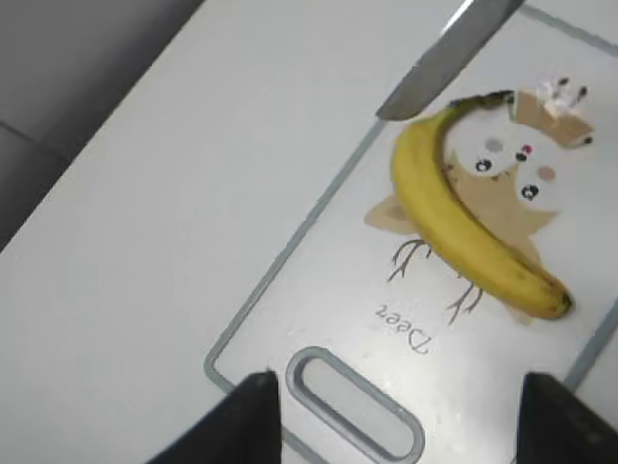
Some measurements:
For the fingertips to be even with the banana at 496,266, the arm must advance 251 millimeters.
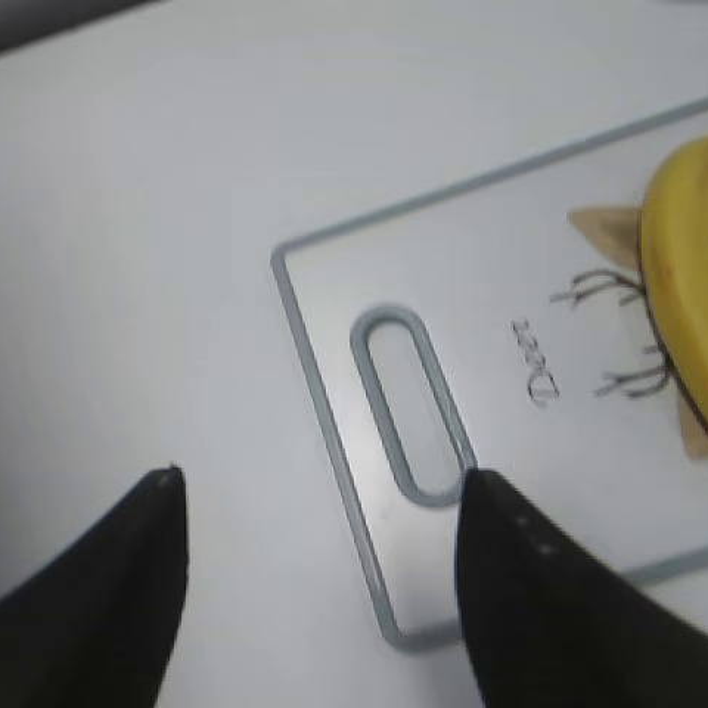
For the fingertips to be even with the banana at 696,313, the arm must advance 204 millimeters.
